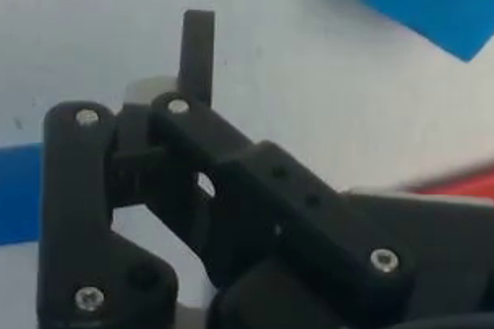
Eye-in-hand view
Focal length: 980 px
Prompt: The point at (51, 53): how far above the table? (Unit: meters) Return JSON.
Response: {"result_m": 0.000}

